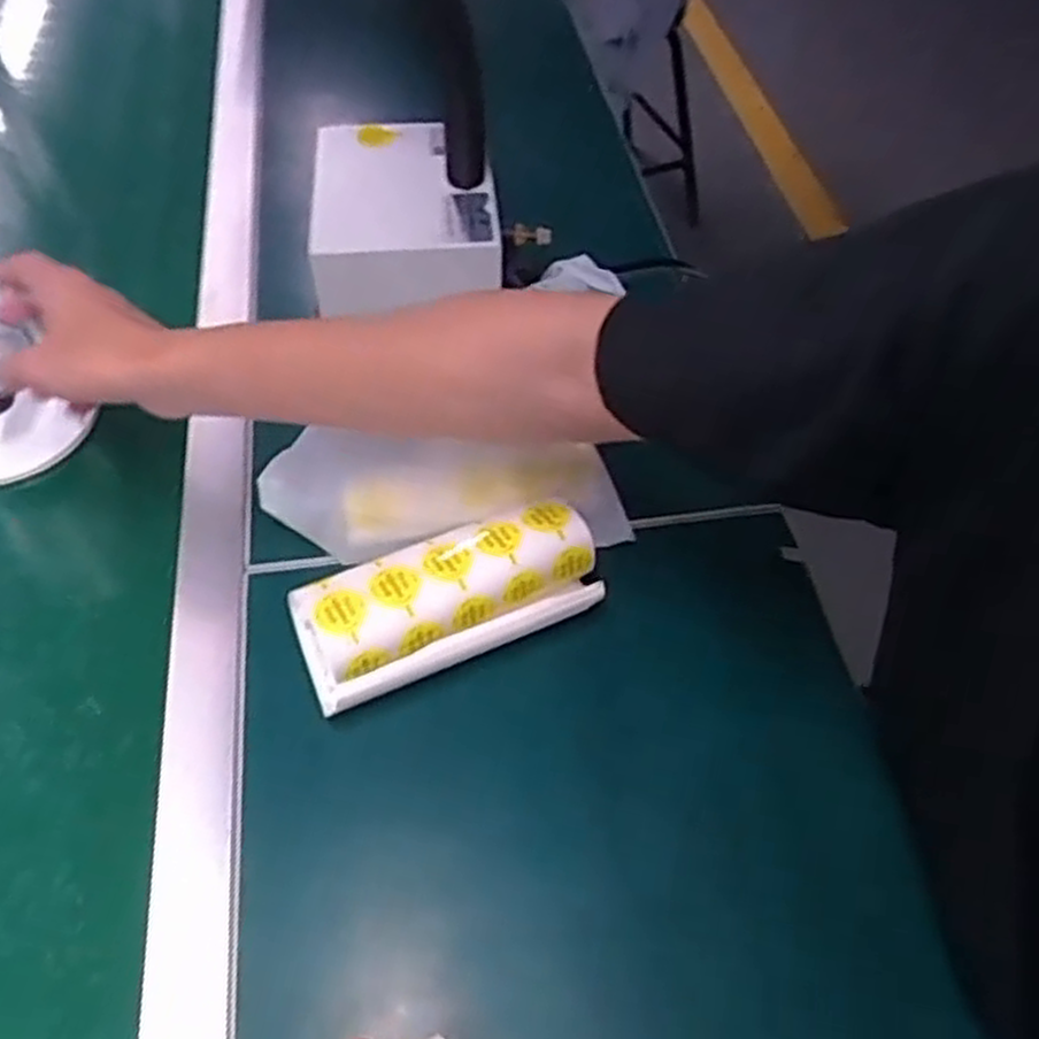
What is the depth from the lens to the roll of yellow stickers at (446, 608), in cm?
51.7
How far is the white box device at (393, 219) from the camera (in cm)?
65.4
